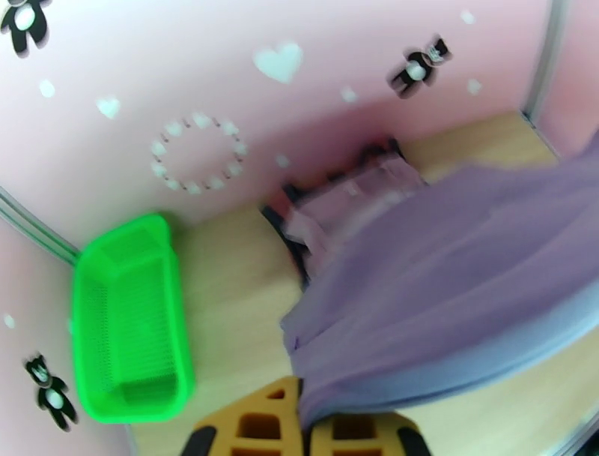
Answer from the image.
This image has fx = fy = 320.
Compute the depth of the point at (460, 60) in camera coordinates. Answer in a sentence.
It's 47.6 centimetres away.
What depth does the camera see the point at (86, 363) at? Answer in a sentence.
It's about 44.3 centimetres away.
Let me know the depth of the point at (154, 434). Tell me briefly.
Roughly 43.9 centimetres from the viewpoint.
checking depth order, the point at (460, 146) or the point at (382, 90) nearer the camera? Answer in a sentence.
The point at (382, 90) is nearer the lens.
Can you tell how far the point at (276, 9) is from the camera? Answer in a sentence.
The point at (276, 9) sits about 33.4 centimetres away.
What is the depth value of the point at (80, 222)? Answer in a sentence.
That's 50.8 centimetres.
If you measured straight from the point at (460, 146) to the point at (460, 60) with a ruler, what would you get? Tell me briefly.
Somewhere around 19.8 centimetres.
